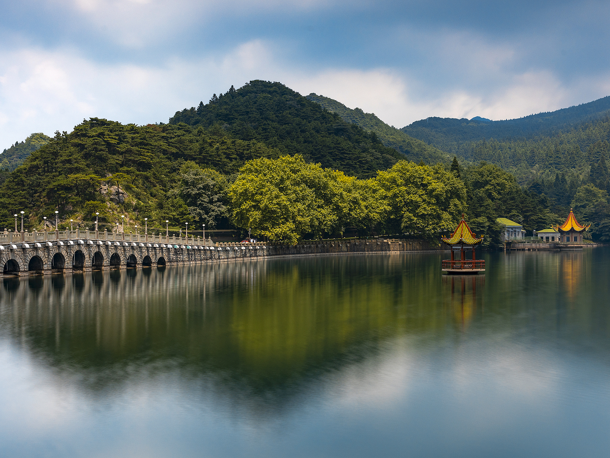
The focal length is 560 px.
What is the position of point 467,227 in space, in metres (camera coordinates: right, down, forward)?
(17.87, -0.16, 62.20)

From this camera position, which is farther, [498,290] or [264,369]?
[498,290]

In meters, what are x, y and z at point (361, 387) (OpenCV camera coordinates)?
(2.14, 5.96, 21.19)

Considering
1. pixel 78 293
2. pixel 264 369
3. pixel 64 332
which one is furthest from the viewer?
pixel 78 293

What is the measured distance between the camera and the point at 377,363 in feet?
80.1

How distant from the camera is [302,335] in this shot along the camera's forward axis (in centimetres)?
2981

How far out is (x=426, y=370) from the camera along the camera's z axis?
23595 millimetres

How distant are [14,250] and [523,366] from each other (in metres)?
45.7

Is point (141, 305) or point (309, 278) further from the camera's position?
point (309, 278)

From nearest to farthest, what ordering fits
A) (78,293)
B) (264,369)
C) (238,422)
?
1. (238,422)
2. (264,369)
3. (78,293)

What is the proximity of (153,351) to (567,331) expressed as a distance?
22.4 metres

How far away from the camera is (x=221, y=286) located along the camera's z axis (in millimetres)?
52306

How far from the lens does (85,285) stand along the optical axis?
51.0 metres

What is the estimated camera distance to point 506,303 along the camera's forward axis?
138 ft

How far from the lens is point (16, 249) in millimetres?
51819

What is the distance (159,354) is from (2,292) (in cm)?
2500

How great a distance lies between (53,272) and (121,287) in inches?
496

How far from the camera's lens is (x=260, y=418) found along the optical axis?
714 inches

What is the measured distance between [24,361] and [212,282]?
1215 inches

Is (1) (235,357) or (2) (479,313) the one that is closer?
(1) (235,357)

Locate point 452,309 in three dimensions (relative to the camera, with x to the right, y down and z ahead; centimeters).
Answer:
(1011, 553, 3881)

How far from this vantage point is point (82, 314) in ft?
118

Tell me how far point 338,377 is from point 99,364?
34.2 ft
